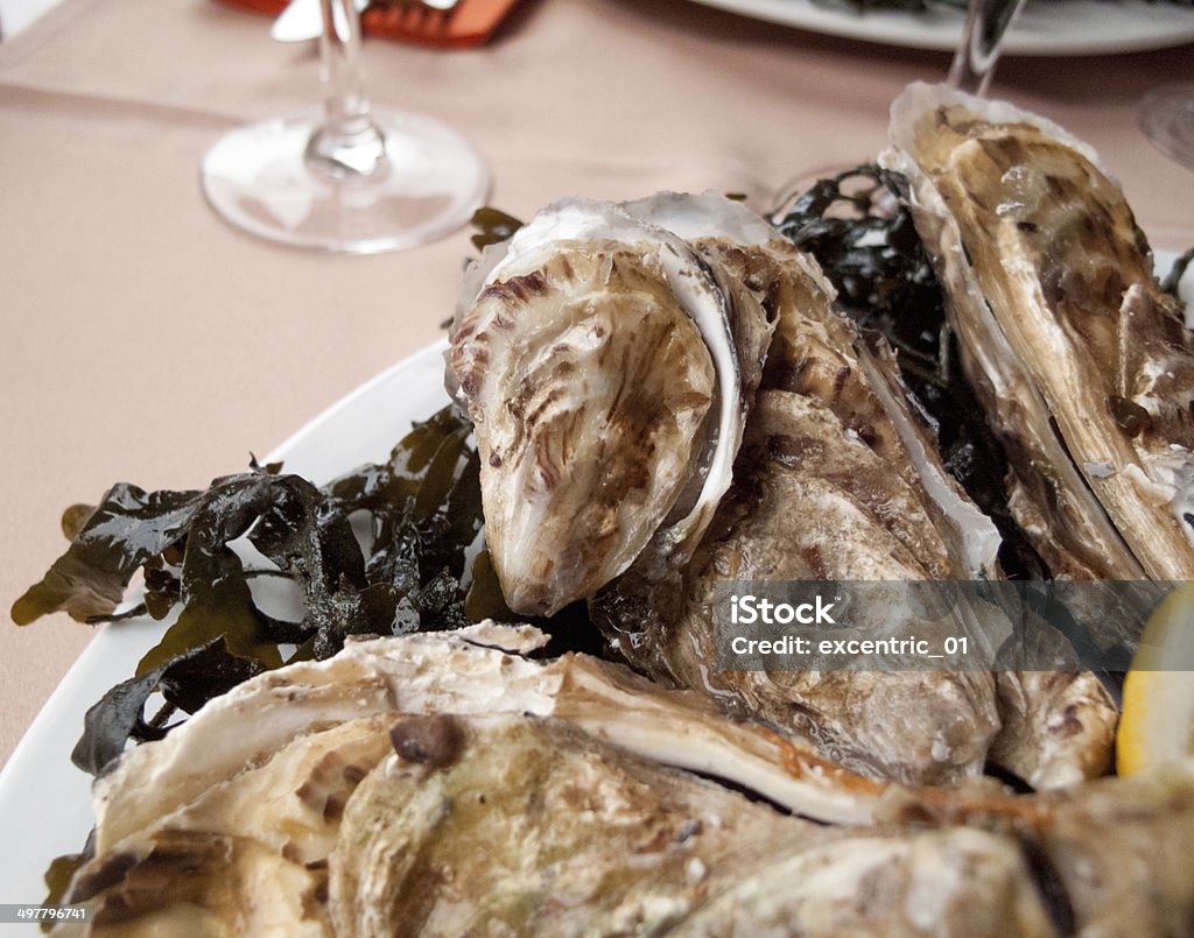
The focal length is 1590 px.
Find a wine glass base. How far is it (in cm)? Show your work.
Position in the image: (345, 203)
Edge pixels: (202, 184), (489, 187)
Apparent size = √((489 - 202)² + (187 - 184)²) = 287 px
Actual size ≈ 7.8 cm
Depth = focal length · actual size / apparent size = 1590 · 7.8 / 287 = 43.2 cm
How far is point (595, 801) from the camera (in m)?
0.191
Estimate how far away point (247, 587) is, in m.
0.252
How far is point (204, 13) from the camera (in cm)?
49.4
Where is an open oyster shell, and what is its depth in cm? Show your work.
Position in the image: (848, 526)
Edge pixels: (686, 234), (957, 778)
Apparent size = √((957 - 686)² + (778 - 234)²) = 608 px
Actual size ≈ 9.0 cm
Depth = focal length · actual size / apparent size = 1590 · 9.0 / 608 = 23.5 cm
